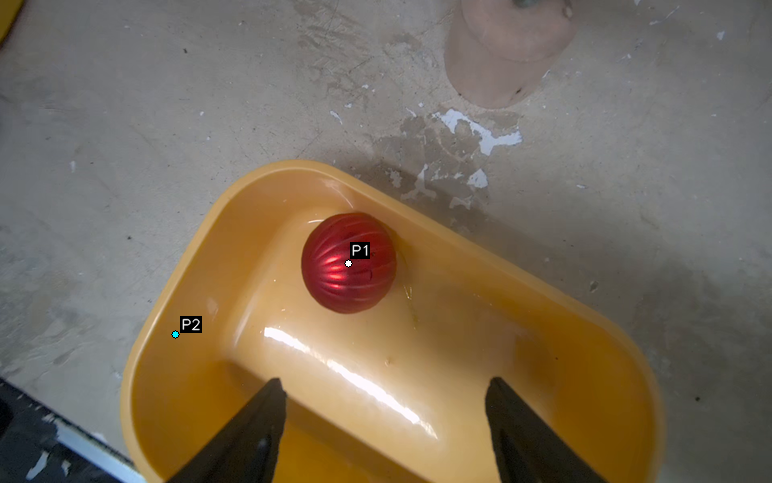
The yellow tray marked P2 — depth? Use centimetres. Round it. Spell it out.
Fourteen centimetres.
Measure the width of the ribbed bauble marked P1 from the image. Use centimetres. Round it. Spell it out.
Five centimetres.
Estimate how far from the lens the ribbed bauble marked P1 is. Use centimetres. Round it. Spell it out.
Fifteen centimetres.
